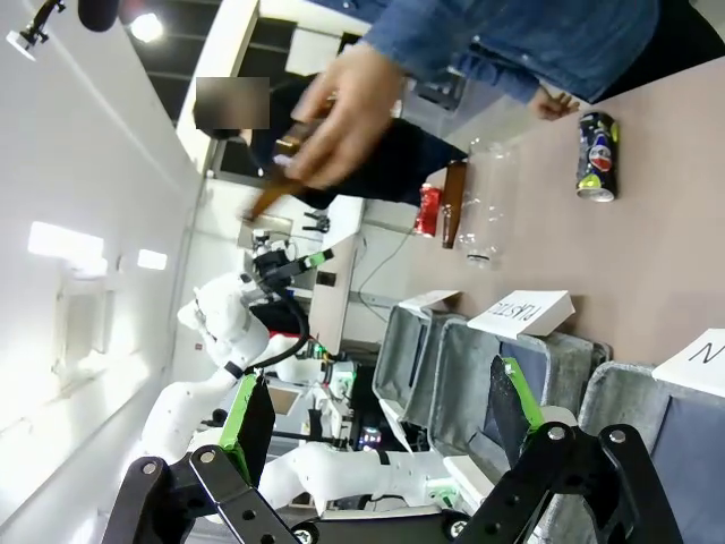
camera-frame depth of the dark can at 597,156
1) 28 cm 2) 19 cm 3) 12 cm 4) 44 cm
4
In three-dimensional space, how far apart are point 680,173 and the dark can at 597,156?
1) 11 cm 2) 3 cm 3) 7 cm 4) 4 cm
1
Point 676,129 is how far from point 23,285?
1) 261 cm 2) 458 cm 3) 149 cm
1
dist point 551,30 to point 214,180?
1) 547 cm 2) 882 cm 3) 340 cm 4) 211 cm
1
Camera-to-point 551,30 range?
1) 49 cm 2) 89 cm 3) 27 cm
1
